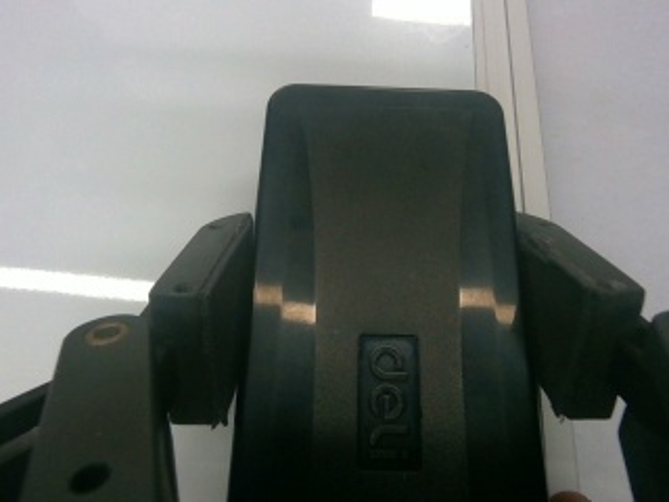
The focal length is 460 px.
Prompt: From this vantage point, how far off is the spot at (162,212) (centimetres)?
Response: 12.9 cm

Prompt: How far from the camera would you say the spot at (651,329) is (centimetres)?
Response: 6.6 cm

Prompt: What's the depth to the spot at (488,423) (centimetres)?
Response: 7.3 cm

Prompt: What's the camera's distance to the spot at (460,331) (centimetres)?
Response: 7.9 cm

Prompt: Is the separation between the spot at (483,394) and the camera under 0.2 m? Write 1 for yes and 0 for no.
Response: 1

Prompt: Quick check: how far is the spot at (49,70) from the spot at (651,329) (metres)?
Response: 0.176 m

